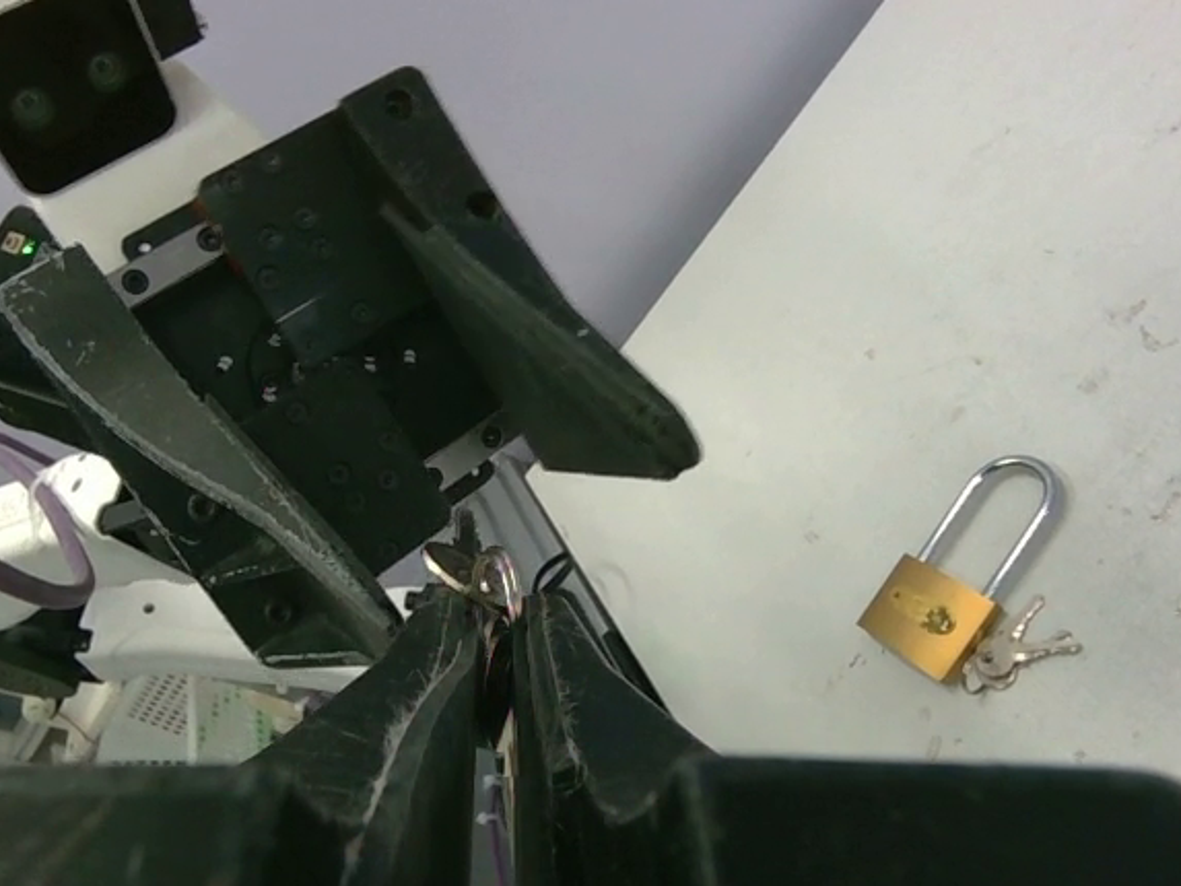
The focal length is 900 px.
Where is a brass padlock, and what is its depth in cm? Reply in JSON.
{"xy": [928, 619], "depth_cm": 43.7}
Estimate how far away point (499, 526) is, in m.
0.791
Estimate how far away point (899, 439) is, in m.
0.507
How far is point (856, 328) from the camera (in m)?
0.563
